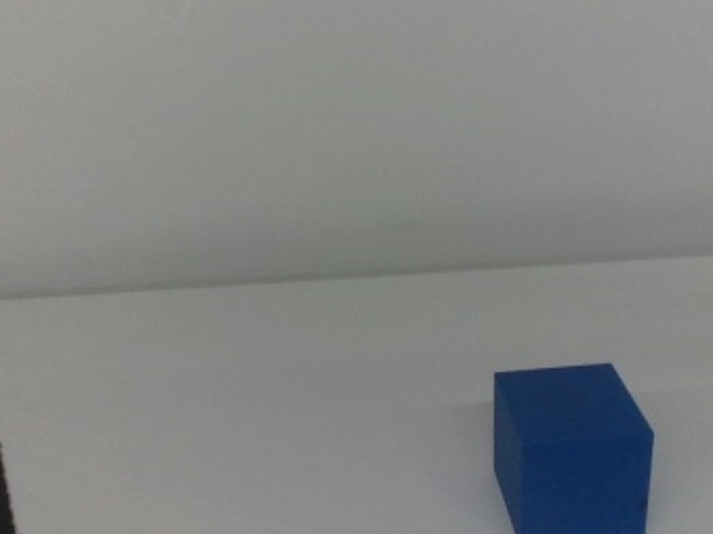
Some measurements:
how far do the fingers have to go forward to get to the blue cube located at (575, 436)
around 8.0 in

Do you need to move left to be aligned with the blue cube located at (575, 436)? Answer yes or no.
no

